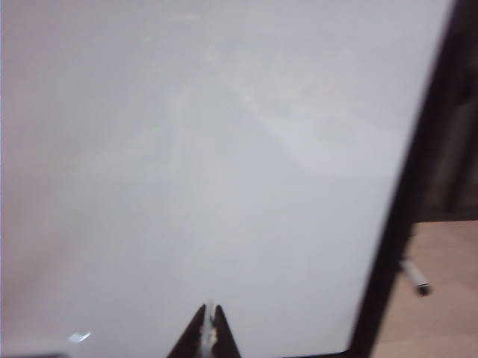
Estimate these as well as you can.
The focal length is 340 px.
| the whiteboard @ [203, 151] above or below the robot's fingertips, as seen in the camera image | Above |
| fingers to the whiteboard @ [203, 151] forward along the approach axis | 27.7cm |
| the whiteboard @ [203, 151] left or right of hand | Left |
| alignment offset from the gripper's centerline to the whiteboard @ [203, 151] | Left by 4.1cm and down by 9.1cm |
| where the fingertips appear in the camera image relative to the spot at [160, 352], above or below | Above |
